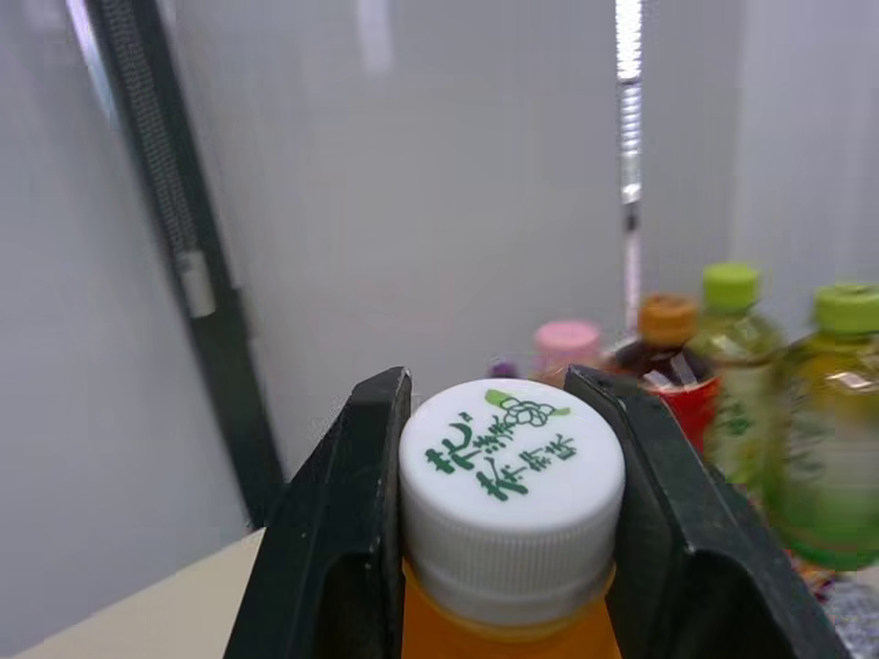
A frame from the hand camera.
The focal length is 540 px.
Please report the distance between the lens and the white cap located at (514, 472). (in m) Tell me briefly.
The white cap located at (514, 472) has a depth from the camera of 0.070 metres.
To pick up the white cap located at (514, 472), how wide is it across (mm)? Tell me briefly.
To fit around the white cap located at (514, 472), the fingers should spread 27 millimetres.
